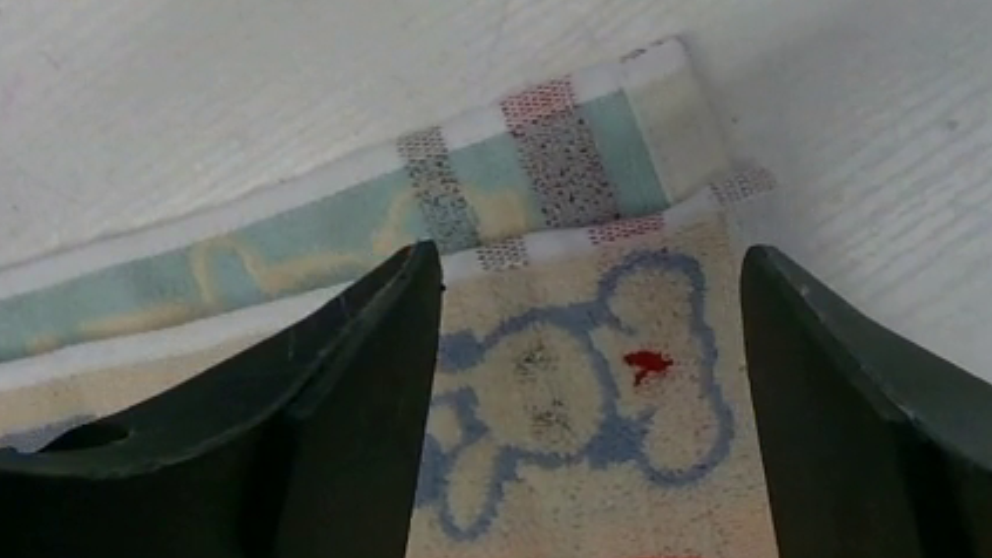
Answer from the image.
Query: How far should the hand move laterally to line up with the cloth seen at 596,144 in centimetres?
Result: 0.1cm to the right, approximately.
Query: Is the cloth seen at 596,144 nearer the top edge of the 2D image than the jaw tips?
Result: Yes.
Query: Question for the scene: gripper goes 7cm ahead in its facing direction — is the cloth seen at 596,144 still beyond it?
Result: No
